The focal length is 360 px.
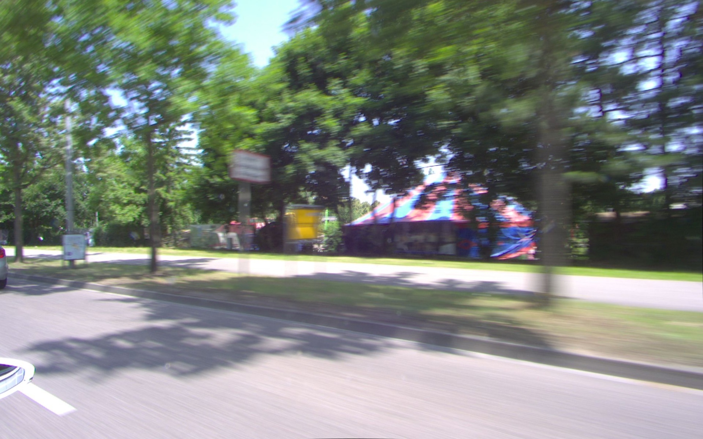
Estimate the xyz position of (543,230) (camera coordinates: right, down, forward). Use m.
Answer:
(2.75, 0.06, 5.16)

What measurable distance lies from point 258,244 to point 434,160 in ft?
44.7

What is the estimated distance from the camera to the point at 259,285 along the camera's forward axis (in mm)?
8262

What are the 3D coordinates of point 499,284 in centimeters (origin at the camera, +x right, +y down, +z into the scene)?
(331, 126, 807)

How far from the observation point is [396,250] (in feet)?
66.8

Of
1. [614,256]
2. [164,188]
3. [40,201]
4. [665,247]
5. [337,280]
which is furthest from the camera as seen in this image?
[40,201]

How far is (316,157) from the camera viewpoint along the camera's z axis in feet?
50.7

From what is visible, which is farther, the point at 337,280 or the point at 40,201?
the point at 40,201

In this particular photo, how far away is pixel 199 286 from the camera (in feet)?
27.6

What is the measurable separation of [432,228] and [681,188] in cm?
993

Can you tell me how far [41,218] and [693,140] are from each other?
178 ft

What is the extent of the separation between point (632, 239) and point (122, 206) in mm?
32305

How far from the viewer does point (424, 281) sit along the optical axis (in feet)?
28.4

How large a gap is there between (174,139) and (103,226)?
28702mm

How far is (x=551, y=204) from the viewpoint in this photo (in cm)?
509

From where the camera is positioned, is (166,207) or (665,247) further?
(166,207)

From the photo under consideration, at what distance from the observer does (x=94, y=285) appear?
9.06 metres

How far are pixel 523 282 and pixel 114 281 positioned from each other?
395 inches

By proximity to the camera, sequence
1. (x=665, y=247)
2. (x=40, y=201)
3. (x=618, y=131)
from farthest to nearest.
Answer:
1. (x=40, y=201)
2. (x=665, y=247)
3. (x=618, y=131)

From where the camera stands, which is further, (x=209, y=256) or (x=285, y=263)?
(x=209, y=256)

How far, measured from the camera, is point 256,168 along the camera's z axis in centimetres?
778

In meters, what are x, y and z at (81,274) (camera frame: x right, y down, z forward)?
(-7.84, 1.36, 10.41)

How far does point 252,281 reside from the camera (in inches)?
357
